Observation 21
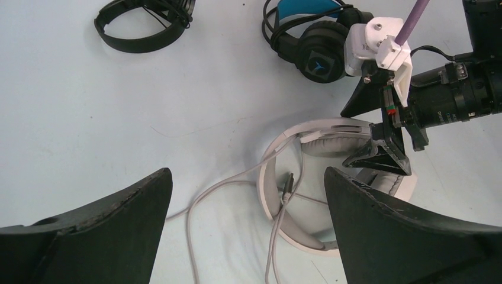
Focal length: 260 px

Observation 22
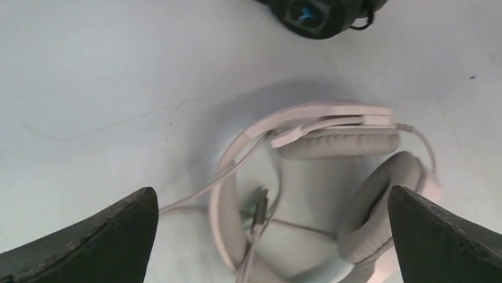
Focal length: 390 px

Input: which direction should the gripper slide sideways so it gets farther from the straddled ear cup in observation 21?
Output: Left.
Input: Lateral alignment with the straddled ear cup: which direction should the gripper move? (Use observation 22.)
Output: Right.
